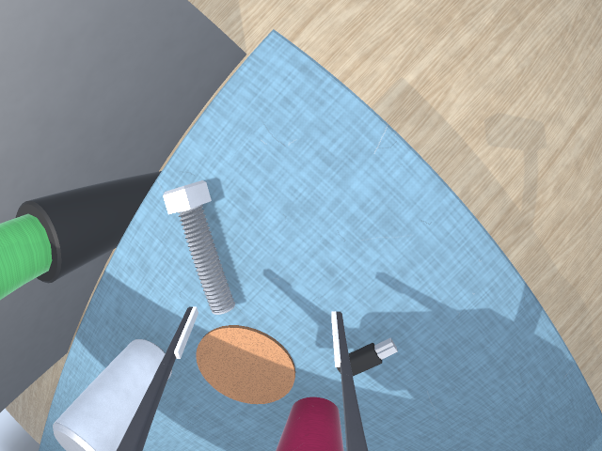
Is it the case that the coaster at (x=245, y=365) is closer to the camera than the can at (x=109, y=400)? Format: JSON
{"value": false}
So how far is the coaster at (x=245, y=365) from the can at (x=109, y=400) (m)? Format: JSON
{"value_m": 0.12}
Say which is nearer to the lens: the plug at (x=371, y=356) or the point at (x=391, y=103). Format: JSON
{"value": "plug at (x=371, y=356)"}
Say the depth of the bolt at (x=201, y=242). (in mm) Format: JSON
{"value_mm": 205}
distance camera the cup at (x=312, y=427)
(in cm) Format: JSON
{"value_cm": 22}
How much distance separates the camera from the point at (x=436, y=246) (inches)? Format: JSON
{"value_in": 8}
